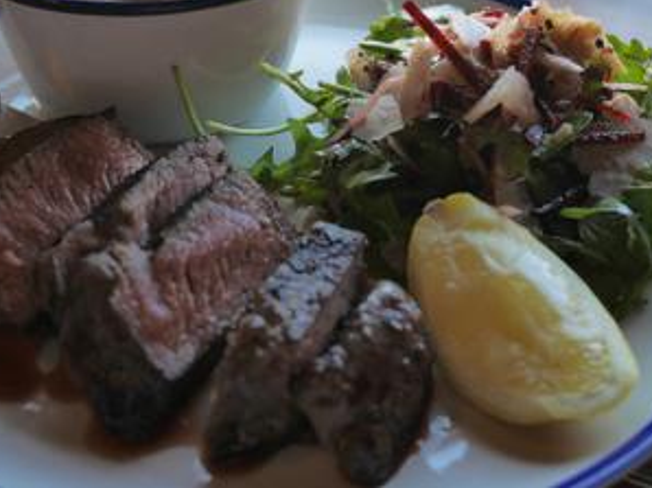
### How far is the salad garnish from me, looking through this camera?
44.2 cm

### Compare the depth of the steak slice at 167,305 and the white enamel bowl; which is closer to the camera?
the steak slice

### Would the steak slice at 167,305 make it through a 6 cm-wide passage?
yes

